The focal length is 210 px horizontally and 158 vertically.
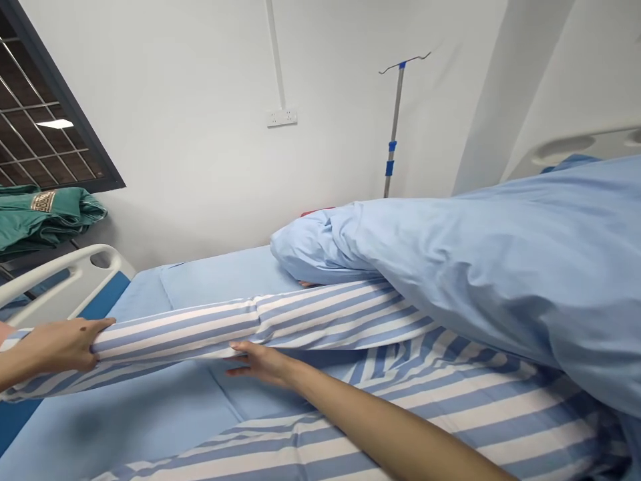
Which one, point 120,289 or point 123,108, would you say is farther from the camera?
point 123,108

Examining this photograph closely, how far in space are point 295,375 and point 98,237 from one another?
1.330 metres

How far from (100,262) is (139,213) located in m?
0.500

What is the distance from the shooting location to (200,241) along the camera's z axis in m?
1.032

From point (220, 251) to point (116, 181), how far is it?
0.760 m

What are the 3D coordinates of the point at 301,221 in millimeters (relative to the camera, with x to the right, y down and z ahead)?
(-57, -73, 624)

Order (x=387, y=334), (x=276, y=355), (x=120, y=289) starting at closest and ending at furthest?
(x=276, y=355), (x=387, y=334), (x=120, y=289)

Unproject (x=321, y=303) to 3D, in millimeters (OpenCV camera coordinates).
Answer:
(-2, 150, 393)

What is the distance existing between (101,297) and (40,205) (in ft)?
1.951

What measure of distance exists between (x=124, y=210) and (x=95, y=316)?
80.1 centimetres

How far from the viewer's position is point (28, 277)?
0.268 m

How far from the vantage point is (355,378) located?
398 millimetres

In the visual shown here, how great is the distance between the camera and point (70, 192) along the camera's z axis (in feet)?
2.100

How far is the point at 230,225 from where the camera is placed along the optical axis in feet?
3.524

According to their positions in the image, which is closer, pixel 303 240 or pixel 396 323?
pixel 396 323

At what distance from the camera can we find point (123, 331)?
0.235 m

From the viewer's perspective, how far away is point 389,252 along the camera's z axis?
0.405 metres

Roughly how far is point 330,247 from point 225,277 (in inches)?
16.37

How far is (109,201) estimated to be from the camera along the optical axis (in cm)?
83.8

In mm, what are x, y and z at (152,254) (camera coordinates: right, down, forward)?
(-946, 108, 967)

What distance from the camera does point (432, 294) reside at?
0.358 meters

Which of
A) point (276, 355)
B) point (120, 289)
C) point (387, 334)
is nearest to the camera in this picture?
point (276, 355)

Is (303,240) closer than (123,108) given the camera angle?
Yes
